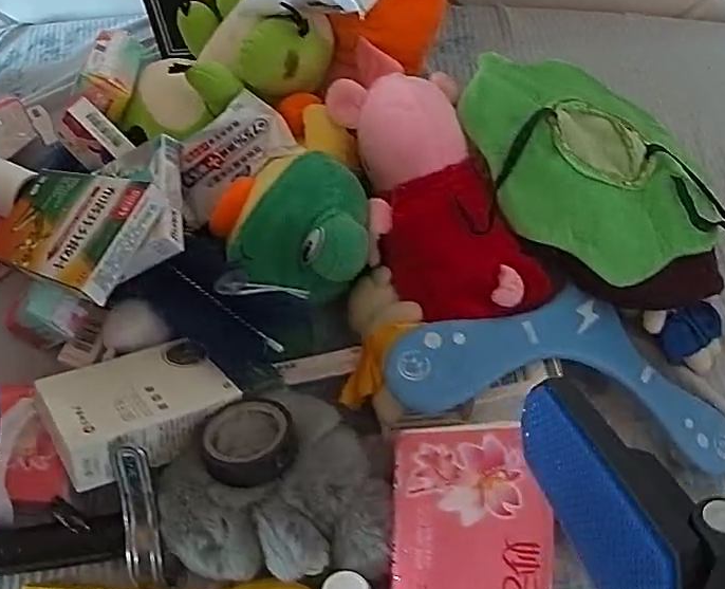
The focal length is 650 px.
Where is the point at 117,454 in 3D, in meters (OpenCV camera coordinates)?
(-0.132, 0.093, 0.338)

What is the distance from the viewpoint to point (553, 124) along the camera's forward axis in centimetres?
43.4

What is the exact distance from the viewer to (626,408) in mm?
430

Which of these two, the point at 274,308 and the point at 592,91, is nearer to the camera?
the point at 274,308

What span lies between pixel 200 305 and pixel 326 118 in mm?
161

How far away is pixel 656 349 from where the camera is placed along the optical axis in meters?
0.437

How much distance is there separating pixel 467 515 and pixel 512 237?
0.179 meters

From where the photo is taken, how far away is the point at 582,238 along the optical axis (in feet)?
1.363

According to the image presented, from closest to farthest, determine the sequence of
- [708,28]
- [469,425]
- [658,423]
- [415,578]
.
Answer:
[415,578] → [469,425] → [658,423] → [708,28]

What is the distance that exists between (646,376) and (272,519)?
0.257m

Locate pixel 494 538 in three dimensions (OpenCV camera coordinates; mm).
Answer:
(75, 135, 336)

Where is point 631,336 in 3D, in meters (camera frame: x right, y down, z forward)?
(0.193, 0.035, 0.438)

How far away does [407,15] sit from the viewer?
1.557 ft

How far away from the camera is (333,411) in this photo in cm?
39.2

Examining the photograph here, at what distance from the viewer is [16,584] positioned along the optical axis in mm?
374

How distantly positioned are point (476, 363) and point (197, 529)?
186mm

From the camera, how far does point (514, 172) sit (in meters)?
0.421

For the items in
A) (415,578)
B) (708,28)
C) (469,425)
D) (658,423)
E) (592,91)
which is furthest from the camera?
(708,28)

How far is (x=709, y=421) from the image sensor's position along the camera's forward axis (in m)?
0.402

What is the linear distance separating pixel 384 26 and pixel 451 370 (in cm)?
27.3

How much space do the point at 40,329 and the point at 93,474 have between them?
0.139 metres

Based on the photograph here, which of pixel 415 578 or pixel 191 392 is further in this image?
pixel 191 392

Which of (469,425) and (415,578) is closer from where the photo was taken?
(415,578)
